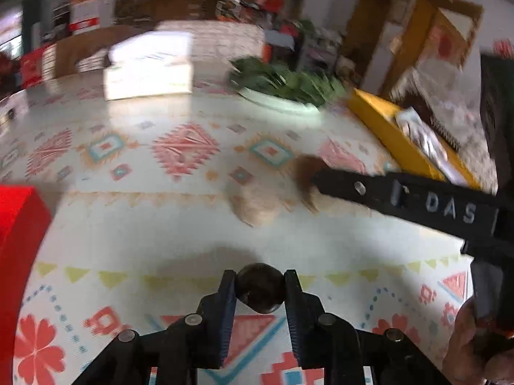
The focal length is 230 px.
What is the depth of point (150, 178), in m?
0.172
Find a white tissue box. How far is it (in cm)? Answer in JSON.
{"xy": [138, 78], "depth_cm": 24.6}
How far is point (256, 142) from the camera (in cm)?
23.6
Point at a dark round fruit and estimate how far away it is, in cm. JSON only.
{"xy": [260, 289], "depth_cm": 10.7}
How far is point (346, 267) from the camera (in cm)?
15.5
